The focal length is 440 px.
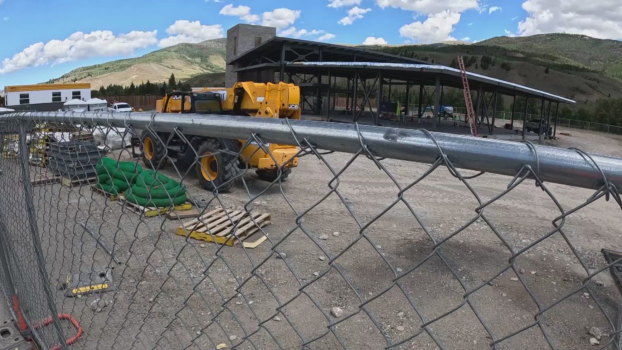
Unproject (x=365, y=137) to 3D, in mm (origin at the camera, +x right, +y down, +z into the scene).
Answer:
(142, -96, 1138)

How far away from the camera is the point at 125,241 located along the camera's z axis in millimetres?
6312

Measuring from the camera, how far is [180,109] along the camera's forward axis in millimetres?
10792

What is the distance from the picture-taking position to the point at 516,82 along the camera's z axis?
5620cm

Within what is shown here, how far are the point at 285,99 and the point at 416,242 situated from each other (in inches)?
183

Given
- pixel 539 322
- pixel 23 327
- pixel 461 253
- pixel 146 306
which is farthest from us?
pixel 461 253

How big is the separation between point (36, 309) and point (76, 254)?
90.6 inches

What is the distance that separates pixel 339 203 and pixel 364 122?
14660mm

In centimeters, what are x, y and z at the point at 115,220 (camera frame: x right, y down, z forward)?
(-322, 75, 729)

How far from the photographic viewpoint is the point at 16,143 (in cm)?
317

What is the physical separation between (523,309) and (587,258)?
2605mm

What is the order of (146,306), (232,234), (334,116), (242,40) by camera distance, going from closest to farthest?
(232,234), (146,306), (334,116), (242,40)

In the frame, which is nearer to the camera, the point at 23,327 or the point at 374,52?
the point at 23,327

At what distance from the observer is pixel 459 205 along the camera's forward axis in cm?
931

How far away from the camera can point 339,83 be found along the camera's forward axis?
6270 cm

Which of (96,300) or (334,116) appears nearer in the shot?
(96,300)

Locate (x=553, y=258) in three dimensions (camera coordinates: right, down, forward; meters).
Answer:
(3.60, 1.25, 6.48)

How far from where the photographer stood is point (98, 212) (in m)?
7.54

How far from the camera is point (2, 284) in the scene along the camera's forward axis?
420 cm

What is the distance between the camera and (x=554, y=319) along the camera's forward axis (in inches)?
185

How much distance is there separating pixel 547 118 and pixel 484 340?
24721mm

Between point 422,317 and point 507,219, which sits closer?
point 422,317

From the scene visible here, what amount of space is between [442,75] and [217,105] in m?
12.1
